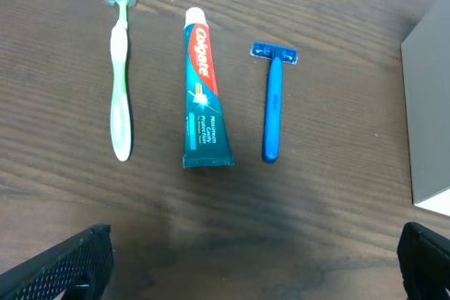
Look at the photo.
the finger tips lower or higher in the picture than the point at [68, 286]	higher
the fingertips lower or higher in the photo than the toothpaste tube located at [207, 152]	lower
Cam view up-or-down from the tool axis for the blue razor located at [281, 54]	up
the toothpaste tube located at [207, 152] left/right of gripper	left
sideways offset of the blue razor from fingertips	right: 29 mm
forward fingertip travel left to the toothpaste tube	107 mm
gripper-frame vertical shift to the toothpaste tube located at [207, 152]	down: 28 mm
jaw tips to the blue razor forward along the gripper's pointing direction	201 mm
